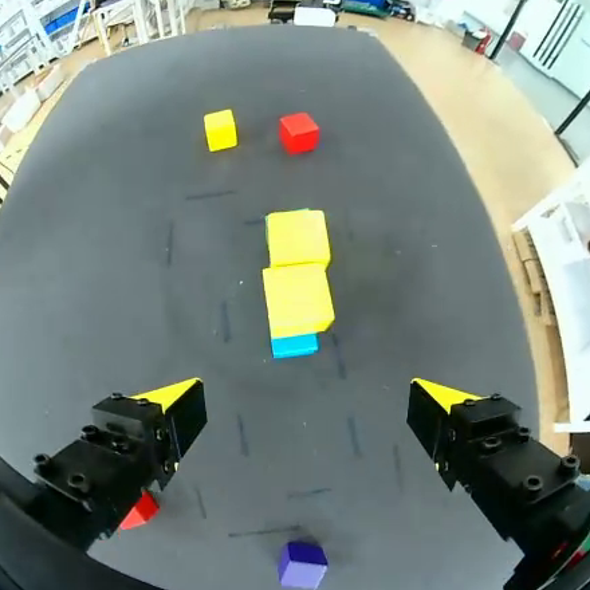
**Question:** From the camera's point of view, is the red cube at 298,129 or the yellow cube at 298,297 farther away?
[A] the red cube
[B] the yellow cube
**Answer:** A

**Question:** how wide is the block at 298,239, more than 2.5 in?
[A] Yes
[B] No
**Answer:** B

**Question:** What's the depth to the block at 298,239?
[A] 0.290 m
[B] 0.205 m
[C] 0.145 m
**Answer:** C

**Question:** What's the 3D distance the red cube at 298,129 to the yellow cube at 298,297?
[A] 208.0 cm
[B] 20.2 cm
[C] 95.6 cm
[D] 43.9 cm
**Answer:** B

